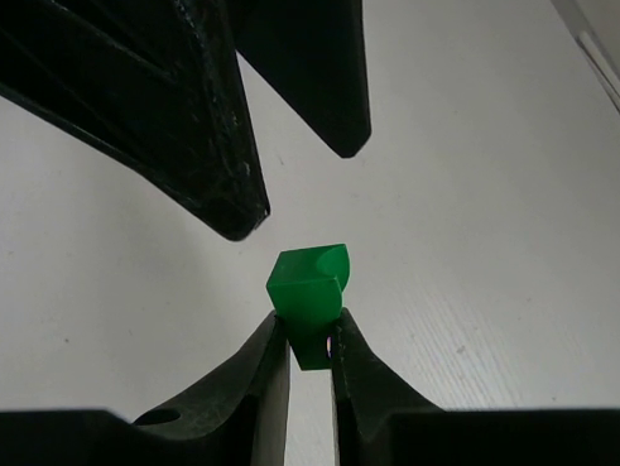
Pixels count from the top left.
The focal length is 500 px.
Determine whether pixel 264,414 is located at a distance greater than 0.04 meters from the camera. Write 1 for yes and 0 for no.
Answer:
1
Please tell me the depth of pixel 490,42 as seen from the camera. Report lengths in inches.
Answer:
~16.7 inches
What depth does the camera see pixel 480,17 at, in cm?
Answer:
~43.0 centimeters
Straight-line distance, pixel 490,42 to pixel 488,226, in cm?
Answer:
~16.2 centimeters
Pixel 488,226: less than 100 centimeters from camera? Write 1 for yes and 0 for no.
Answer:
1
